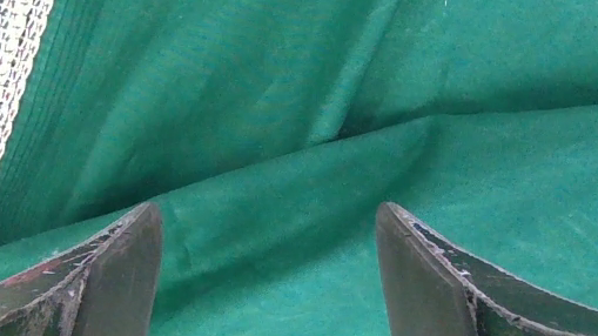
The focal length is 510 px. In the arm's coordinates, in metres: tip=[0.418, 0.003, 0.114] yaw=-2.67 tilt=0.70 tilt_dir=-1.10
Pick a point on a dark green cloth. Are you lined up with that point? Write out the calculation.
Dark green cloth: at (463, 40)
Going straight down, the gripper lands at: (271, 168)
Error right in the image ≈ 0.086 m
Error up in the image ≈ 0.054 m
Image right, in the arm's axes = (cos(yaw), sin(yaw)) = (cos(-2.67), sin(-2.67)) = (-0.891, -0.454)
Image up, in the arm's axes = (-sin(yaw), cos(yaw)) = (0.454, -0.891)
Move = error right × image right + error up × image up = 0.086 × (-0.891, -0.454) + 0.054 × (0.454, -0.891) = (-0.052, -0.087) m
Goal = tip + move = (0.418, 0.003) + (-0.052, -0.087) = (0.366, -0.084) m
Distance to move = √((-0.052)² + (-0.087)²) = 0.101 m
Lined up (within 0.02 m)? 0.101 ≥ 0.02, so no
